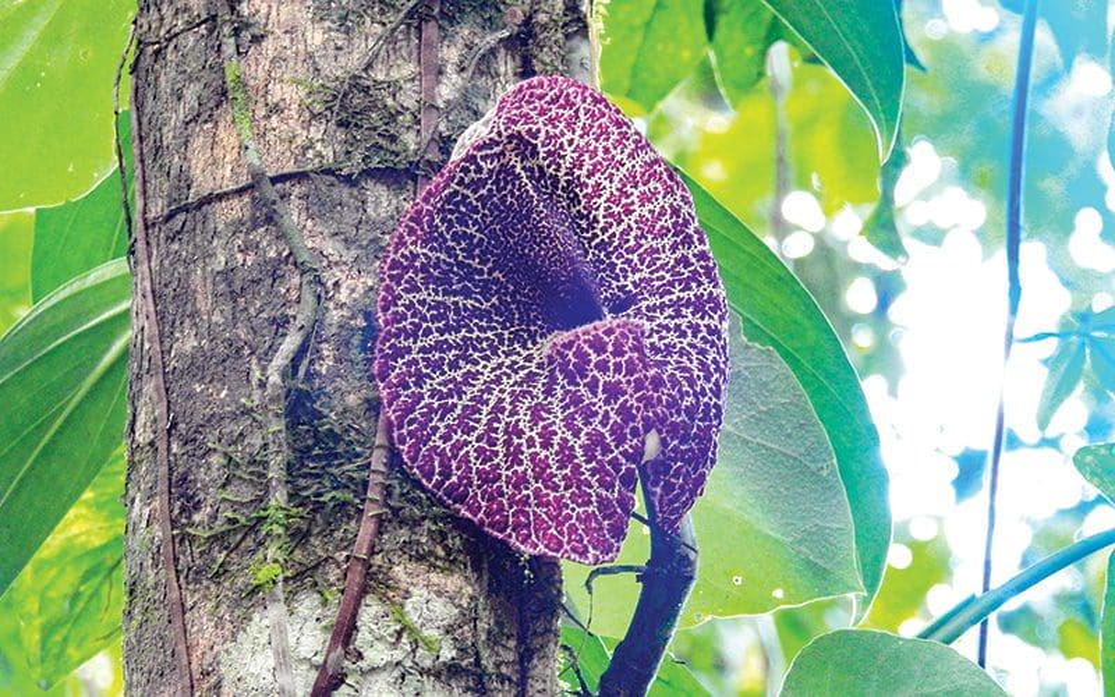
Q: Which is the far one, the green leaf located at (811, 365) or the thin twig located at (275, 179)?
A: The green leaf.
